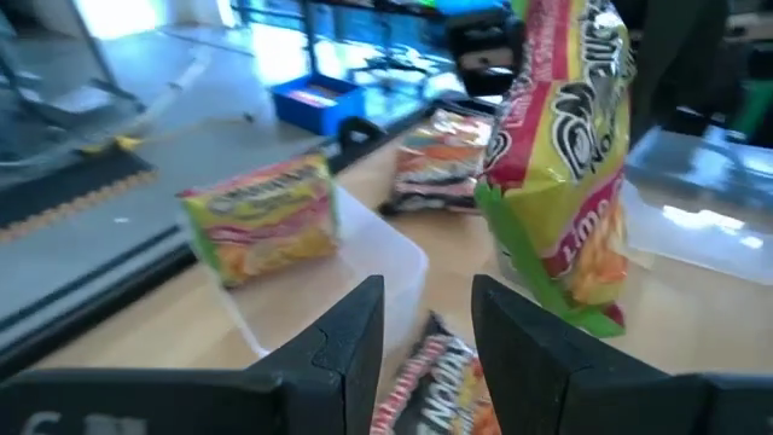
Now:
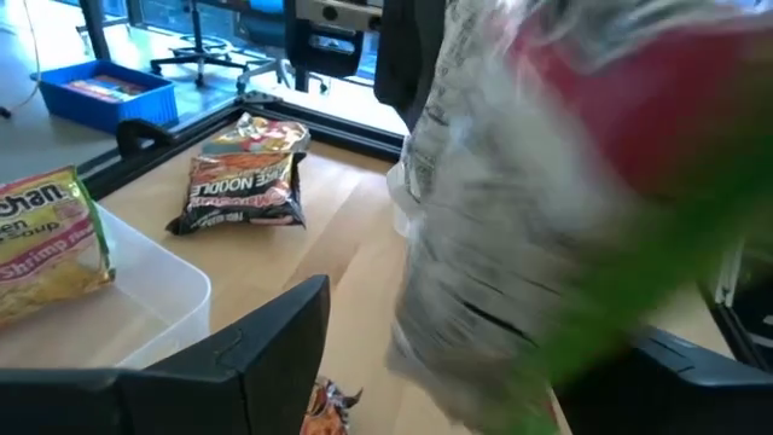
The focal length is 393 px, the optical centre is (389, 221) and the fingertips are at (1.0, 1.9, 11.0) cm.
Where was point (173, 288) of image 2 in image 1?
[387, 259]
